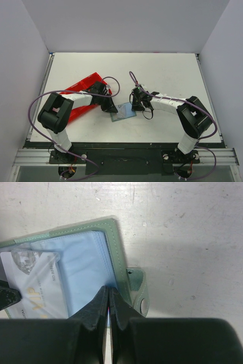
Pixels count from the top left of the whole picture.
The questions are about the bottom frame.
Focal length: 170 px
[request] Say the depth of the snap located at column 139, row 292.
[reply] Roughly 145 millimeters
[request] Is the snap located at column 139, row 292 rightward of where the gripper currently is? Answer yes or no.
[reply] Yes
